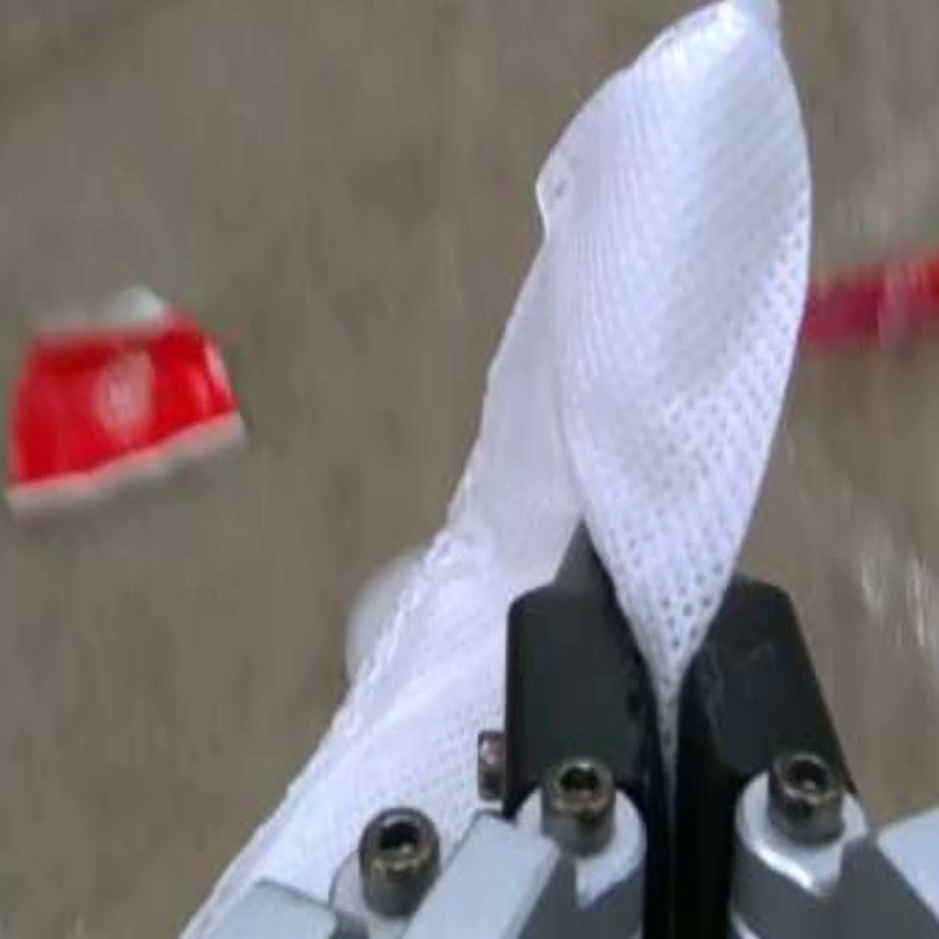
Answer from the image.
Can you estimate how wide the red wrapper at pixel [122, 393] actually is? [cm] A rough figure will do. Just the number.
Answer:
16
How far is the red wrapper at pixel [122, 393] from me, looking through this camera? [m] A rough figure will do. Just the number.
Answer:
0.65
